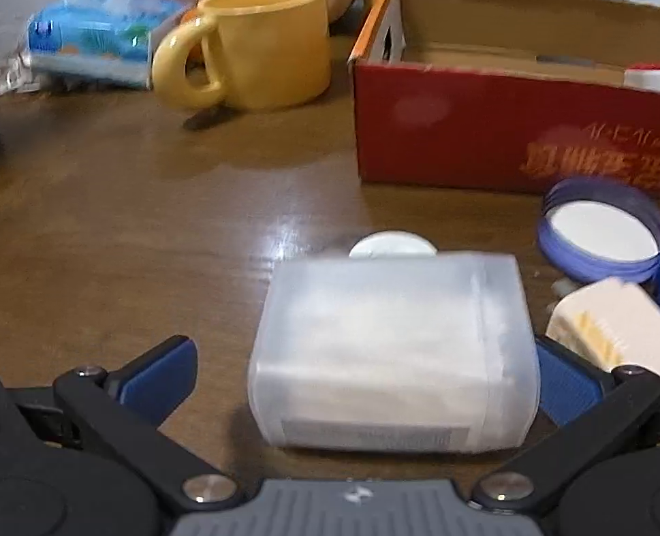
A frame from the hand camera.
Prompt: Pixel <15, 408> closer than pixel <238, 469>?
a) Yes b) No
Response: a

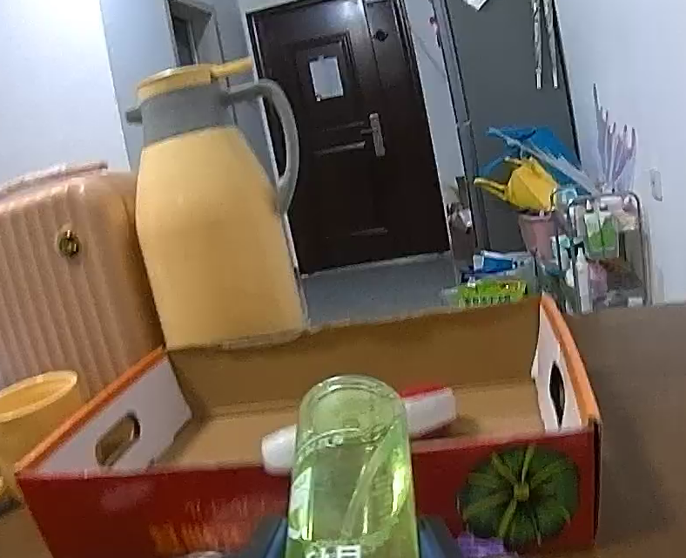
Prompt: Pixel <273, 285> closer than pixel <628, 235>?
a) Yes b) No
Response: a

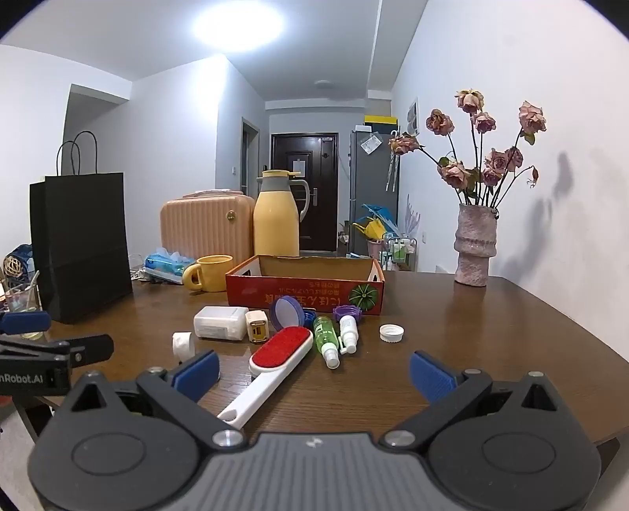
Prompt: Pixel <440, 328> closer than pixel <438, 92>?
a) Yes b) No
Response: a

